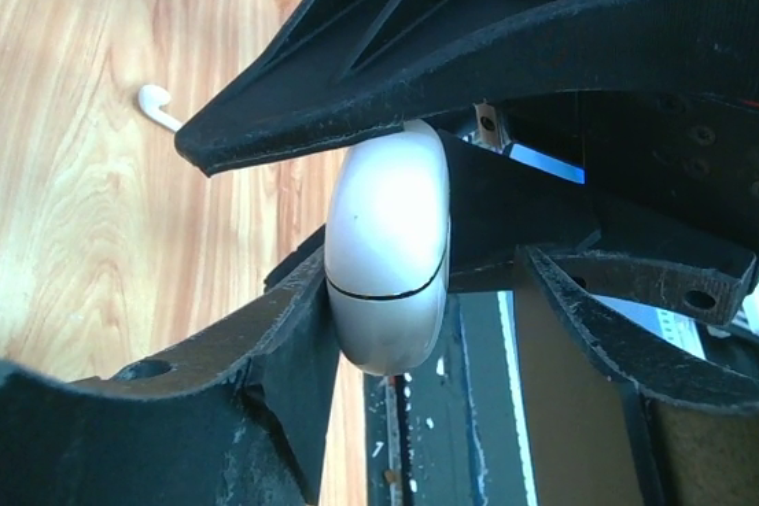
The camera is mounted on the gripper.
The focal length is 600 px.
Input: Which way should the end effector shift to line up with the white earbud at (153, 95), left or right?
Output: Compared with the jaws, the white earbud at (153, 95) is off to the left.
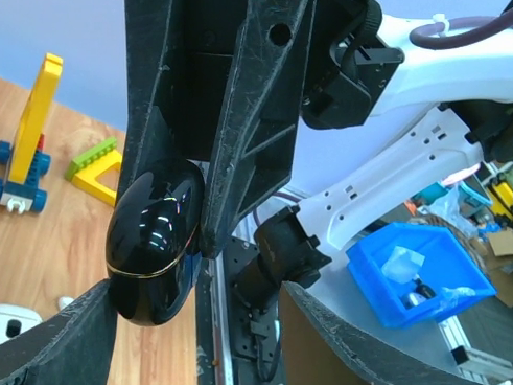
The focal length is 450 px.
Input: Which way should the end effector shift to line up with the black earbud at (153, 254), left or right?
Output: Compared with the jaws, the black earbud at (153, 254) is off to the left.
